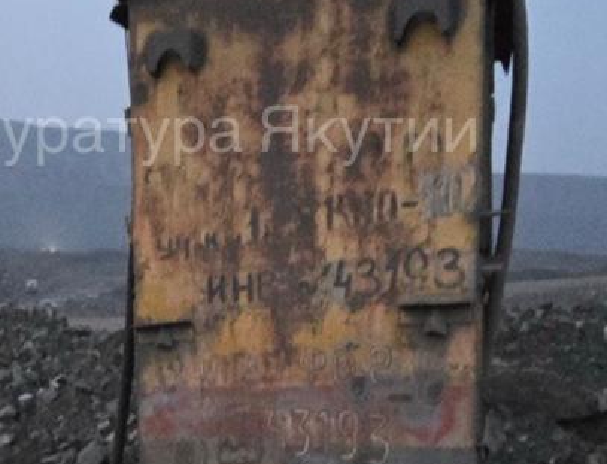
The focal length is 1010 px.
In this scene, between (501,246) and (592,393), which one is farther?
(592,393)

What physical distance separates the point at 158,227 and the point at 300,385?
60 centimetres

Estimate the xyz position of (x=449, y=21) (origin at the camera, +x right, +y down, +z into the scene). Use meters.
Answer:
(0.38, -0.56, 2.70)

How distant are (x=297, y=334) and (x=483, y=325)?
50 centimetres

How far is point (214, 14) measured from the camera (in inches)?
114

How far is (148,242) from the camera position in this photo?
2.97 meters

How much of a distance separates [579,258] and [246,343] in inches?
990

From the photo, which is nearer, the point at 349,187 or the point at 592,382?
the point at 349,187

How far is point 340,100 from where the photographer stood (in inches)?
111

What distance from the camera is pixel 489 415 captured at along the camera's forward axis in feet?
19.7

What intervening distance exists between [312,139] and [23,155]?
2708 inches

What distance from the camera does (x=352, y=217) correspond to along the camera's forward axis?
2835mm

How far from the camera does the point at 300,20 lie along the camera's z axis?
2.84m

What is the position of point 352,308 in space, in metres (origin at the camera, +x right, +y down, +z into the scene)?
(0.13, 0.20, 2.84)

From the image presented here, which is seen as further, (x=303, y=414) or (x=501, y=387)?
(x=501, y=387)

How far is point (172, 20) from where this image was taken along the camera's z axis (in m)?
2.91

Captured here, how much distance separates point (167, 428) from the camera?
2980 mm

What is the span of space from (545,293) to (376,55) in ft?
38.9

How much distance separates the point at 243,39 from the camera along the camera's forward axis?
287 cm

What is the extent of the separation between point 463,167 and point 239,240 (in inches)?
25.5

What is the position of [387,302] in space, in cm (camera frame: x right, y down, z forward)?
(22, 18, 282)
